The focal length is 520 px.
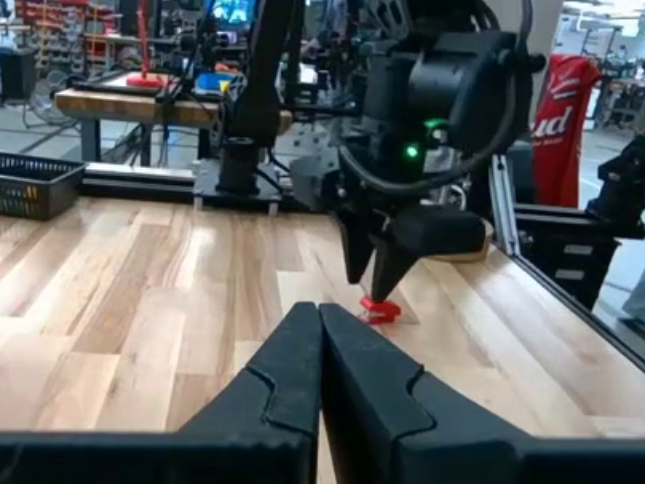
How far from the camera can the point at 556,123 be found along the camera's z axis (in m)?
1.437

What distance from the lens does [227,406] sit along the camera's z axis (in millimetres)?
64

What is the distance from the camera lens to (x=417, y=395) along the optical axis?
0.069 m

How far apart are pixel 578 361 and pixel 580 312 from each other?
0.106 m

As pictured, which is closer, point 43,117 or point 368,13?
point 368,13

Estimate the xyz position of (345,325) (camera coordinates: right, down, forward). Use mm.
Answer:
(4, 15, 94)

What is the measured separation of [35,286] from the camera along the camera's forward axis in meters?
0.464

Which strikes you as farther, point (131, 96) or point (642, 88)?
point (642, 88)

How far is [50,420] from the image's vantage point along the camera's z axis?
31.1 centimetres

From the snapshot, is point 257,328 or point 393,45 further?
point 257,328

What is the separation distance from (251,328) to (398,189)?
17.8 cm

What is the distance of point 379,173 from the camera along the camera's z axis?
0.410 m

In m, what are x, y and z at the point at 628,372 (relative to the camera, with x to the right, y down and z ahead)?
(0.263, 0.114, 0.472)

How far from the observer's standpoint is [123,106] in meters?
1.139

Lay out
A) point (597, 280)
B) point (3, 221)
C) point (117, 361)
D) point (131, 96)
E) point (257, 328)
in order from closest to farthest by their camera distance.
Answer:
point (117, 361) < point (257, 328) < point (3, 221) < point (597, 280) < point (131, 96)

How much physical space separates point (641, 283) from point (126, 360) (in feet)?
7.755

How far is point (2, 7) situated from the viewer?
3663mm

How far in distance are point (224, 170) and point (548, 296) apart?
445mm

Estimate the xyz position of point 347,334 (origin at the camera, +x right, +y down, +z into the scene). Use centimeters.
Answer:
(0.4, 1.6, 9.0)

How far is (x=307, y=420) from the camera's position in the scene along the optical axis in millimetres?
62

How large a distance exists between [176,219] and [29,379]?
1.171 ft

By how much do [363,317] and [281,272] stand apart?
0.381 feet

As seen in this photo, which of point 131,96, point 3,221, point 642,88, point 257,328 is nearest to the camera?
point 257,328
